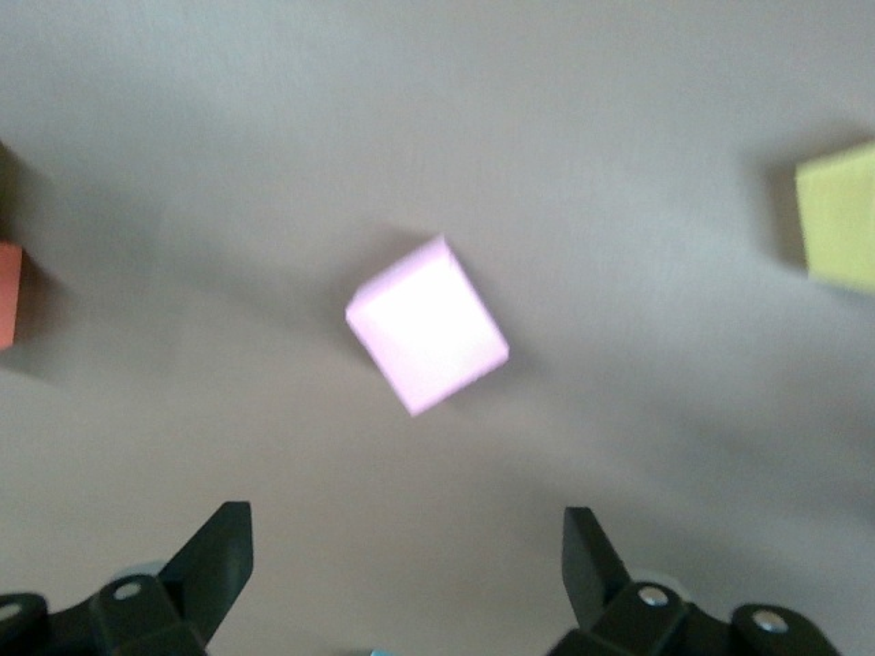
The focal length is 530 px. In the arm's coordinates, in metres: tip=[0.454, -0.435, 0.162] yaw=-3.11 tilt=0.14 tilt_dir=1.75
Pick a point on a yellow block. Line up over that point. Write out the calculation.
Yellow block: pixel (837, 183)
Where the gripper would land: (416, 405)
Gap right in the image: about 0.223 m
Gap up in the image: about 0.107 m
Image right, in the arm's axes = (cos(yaw), sin(yaw)) = (cos(-3.11), sin(-3.11)) = (-1.000, -0.032)
Image up, in the arm's axes = (-sin(yaw), cos(yaw)) = (0.032, -1.000)
Move = gap right * image right + gap up * image up = 0.223 * (-1.000, -0.032) + 0.107 * (0.032, -1.000) = (-0.220, -0.114) m
Target = tip + move = (0.454, -0.435) + (-0.220, -0.114) = (0.234, -0.549) m
Length of the move = sqrt((-0.220)^2 + (-0.114)^2) = 0.248 m
Lined up to begin with (within 0.02 m)? 0.248 >= 0.02, so no
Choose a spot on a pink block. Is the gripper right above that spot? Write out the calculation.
Pink block: pixel (420, 320)
Where the gripper would land: (416, 405)
Gap right in the image: about 0.002 m
Gap up in the image: about 0.045 m
Image right, in the arm's axes = (cos(yaw), sin(yaw)) = (cos(-3.11), sin(-3.11)) = (-1.000, -0.032)
Image up, in the arm's axes = (-sin(yaw), cos(yaw)) = (0.032, -1.000)
Move = gap right * image right + gap up * image up = 0.002 * (-1.000, -0.032) + 0.045 * (0.032, -1.000) = (-0.001, -0.045) m
Target = tip + move = (0.454, -0.435) + (-0.001, -0.045) = (0.453, -0.480) m
Length of the move = sqrt((-0.001)^2 + (-0.045)^2) = 0.045 m
Lined up (within 0.02 m)? 0.045 >= 0.02, so no
